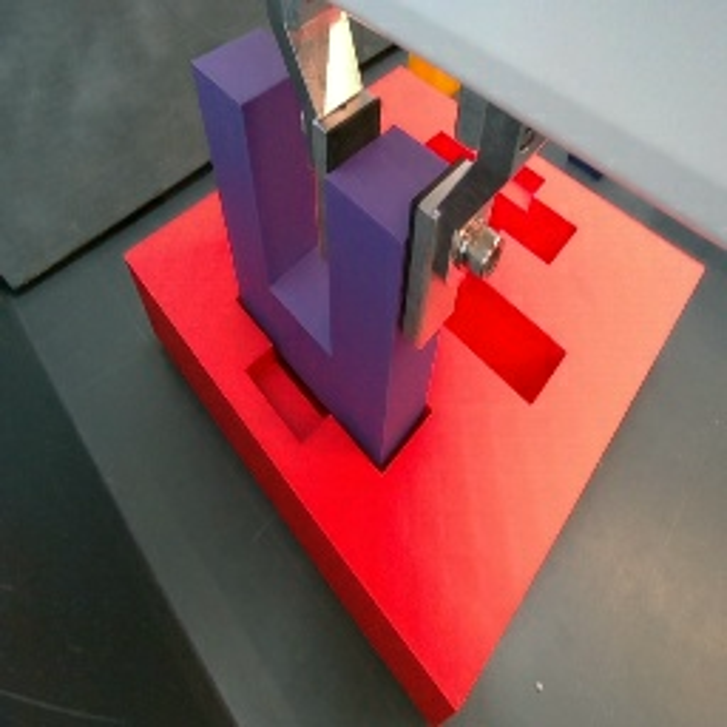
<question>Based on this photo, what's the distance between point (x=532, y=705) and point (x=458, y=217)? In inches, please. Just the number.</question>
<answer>6.7</answer>
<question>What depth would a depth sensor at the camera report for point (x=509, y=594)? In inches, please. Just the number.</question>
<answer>6.5</answer>
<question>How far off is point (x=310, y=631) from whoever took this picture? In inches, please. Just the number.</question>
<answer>8.1</answer>
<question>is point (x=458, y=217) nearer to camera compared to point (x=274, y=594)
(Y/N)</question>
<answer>Y</answer>
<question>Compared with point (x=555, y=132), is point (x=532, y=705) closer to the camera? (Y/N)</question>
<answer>N</answer>
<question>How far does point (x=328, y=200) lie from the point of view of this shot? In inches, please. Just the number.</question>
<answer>5.5</answer>
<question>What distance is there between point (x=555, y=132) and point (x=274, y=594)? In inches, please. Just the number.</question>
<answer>7.7</answer>
